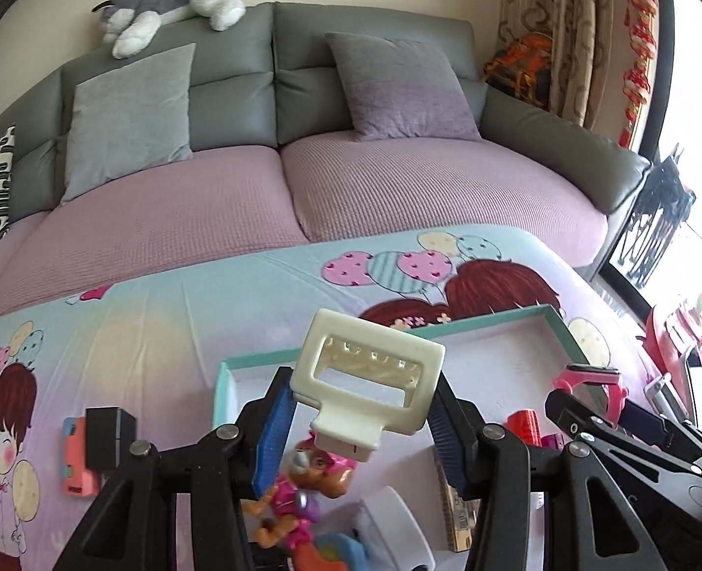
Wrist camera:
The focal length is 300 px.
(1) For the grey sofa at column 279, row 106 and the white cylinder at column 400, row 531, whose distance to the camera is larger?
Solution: the grey sofa
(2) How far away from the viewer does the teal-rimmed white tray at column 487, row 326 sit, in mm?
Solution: roughly 237mm
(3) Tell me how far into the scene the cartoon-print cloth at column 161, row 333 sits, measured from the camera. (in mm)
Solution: roughly 245mm
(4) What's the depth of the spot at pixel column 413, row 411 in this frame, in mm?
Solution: roughly 95mm
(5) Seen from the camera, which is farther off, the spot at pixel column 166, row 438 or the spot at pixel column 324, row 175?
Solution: the spot at pixel column 324, row 175
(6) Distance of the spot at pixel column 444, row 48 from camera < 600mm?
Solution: no
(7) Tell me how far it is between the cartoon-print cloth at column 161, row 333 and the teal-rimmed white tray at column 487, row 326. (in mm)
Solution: roughly 295mm
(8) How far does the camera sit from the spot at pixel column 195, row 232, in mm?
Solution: roughly 389mm
